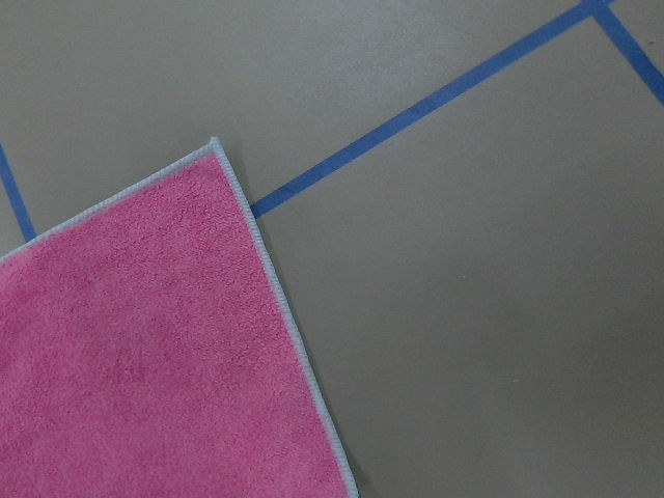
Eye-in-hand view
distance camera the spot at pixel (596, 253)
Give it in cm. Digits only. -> 26.4
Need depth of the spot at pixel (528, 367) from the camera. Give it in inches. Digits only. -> 10.4
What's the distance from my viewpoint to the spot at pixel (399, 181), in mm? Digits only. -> 295
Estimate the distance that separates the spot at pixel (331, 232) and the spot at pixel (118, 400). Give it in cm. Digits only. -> 17.8
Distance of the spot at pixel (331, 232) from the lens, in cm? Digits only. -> 30.0
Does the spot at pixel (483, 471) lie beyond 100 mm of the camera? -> yes
